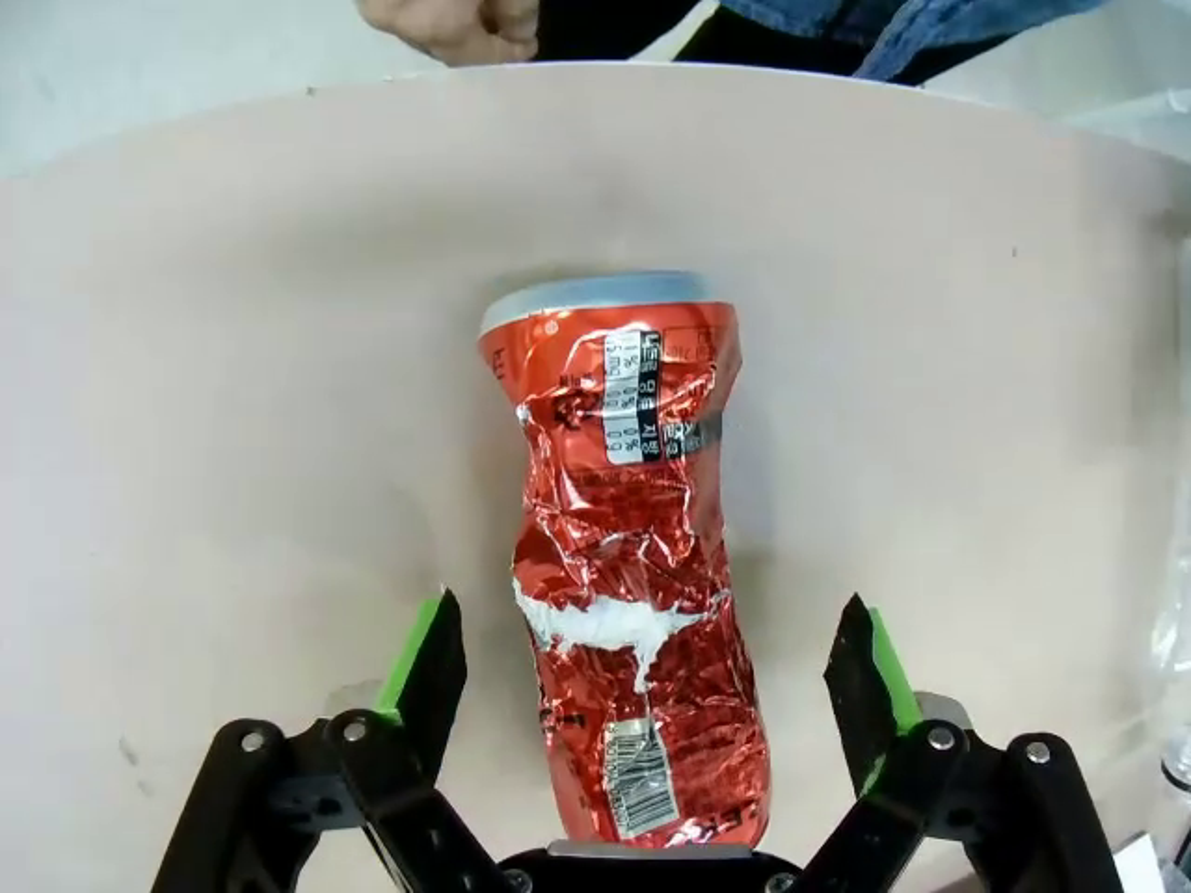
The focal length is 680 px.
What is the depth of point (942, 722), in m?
0.093
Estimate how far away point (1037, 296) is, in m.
0.171
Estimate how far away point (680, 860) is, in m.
0.075
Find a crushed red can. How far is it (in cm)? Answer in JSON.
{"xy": [635, 598], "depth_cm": 12.2}
